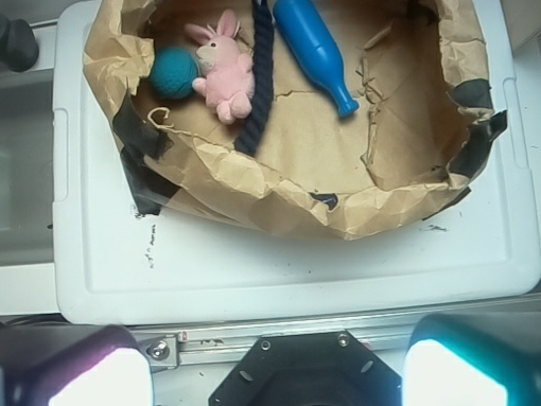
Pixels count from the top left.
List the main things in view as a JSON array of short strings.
["teal ball", "pink toy rabbit", "dark blue rope", "blue bottle", "brown paper container", "black tape", "white plastic lid or bin"]
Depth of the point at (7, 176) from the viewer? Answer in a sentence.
The camera sees the point at (7, 176) at a depth of 318 mm.
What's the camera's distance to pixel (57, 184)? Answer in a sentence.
Pixel (57, 184) lies at roughly 300 mm from the camera.
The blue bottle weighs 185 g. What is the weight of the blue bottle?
185 g
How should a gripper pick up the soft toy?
Close gently around its body and lift it straight up, without pulling on the ears.
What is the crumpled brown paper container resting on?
A white plastic surface
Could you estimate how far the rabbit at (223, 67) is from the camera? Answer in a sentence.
The image puts the rabbit at (223, 67) at a depth of 273 mm.
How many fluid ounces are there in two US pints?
Two US pints equal 32 US fluid ounces.
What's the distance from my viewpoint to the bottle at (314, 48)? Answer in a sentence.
Seen from the camera, the bottle at (314, 48) lies at a depth of 285 mm.
